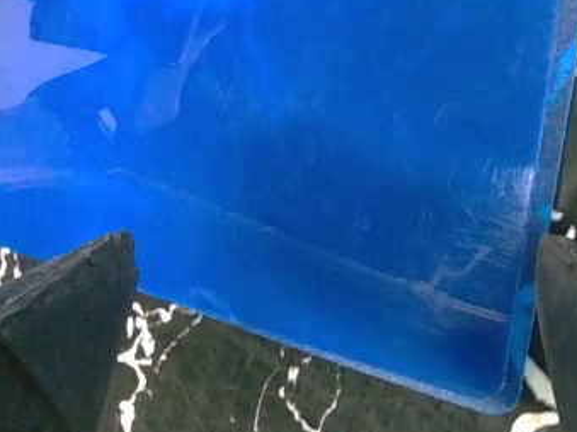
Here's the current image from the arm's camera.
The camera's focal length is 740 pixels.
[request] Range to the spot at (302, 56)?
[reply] About 16.9 cm.
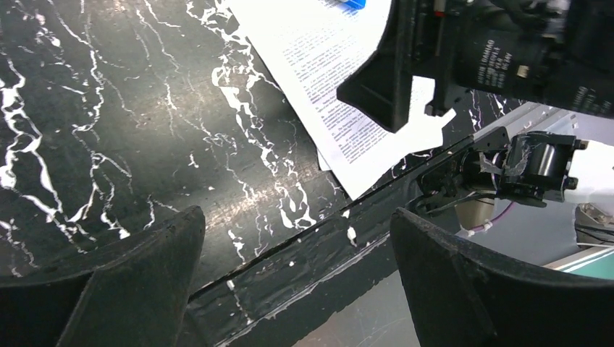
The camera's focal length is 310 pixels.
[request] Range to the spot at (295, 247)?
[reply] About 39.1 cm.
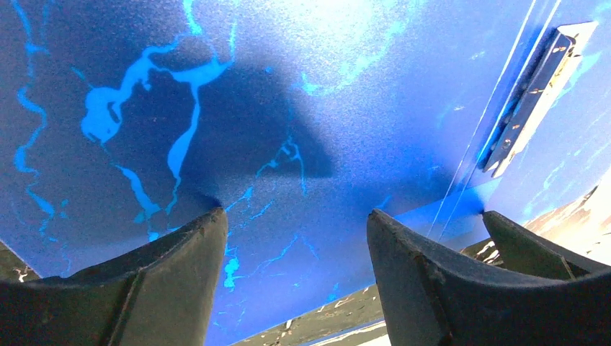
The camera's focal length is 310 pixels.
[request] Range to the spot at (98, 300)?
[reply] About 5.6 cm.
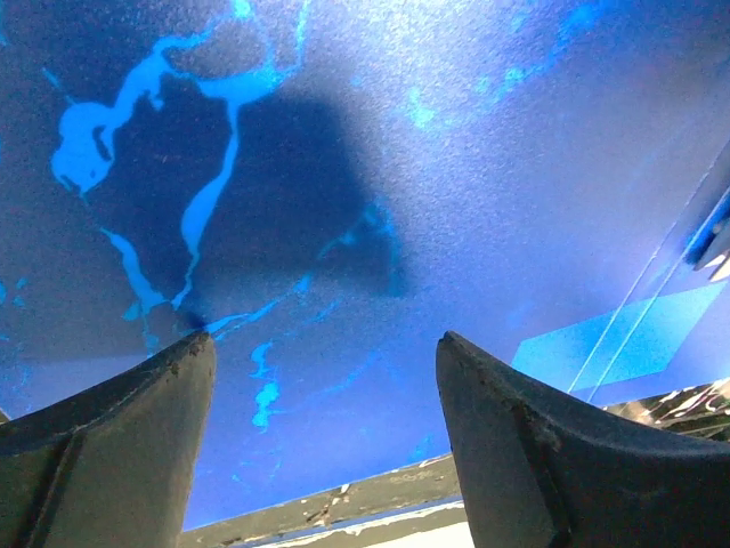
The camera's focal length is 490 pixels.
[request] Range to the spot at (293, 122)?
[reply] About 10.8 cm.
